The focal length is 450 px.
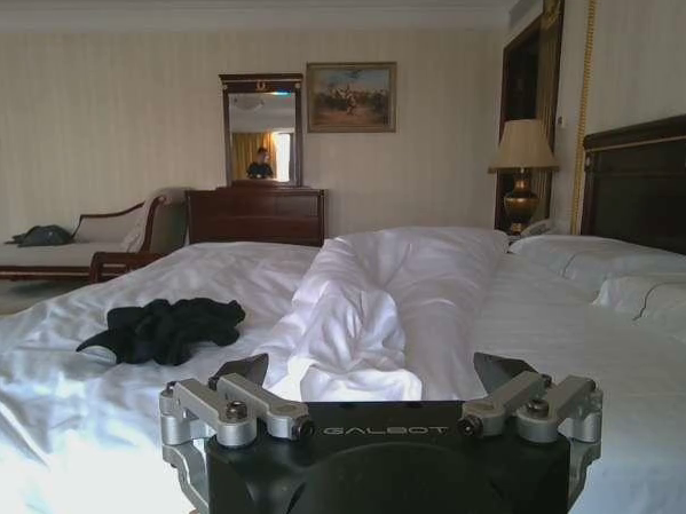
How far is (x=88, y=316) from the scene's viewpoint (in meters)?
1.09

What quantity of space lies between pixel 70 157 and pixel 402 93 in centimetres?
308.4

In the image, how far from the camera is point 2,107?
13.484 feet

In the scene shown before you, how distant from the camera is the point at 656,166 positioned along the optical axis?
1.81 meters

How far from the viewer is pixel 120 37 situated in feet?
13.05

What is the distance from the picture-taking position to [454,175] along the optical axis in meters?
4.08

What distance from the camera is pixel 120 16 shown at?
3951 mm

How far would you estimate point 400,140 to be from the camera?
13.276ft

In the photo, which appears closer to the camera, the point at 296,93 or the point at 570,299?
the point at 570,299

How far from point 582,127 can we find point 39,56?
14.594 ft

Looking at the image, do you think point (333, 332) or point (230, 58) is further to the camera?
point (230, 58)

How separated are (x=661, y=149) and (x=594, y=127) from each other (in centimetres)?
64.9

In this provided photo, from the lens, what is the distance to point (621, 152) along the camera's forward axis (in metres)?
2.06

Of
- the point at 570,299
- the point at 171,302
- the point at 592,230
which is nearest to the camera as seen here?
the point at 171,302

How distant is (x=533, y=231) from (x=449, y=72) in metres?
2.02

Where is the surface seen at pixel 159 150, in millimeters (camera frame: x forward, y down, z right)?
(4124, -972, -1669)

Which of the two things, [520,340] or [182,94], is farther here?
[182,94]

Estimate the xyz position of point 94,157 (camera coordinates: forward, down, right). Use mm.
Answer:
(4152, -916, -2281)

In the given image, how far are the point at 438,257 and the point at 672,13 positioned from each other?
159.4 centimetres

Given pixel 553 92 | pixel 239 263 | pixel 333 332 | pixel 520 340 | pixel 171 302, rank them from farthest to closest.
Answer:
pixel 553 92
pixel 239 263
pixel 171 302
pixel 520 340
pixel 333 332

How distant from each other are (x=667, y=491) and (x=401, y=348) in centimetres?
43.8

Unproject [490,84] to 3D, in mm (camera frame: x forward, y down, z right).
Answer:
(3943, -1519, 1297)

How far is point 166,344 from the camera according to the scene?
83.8 centimetres
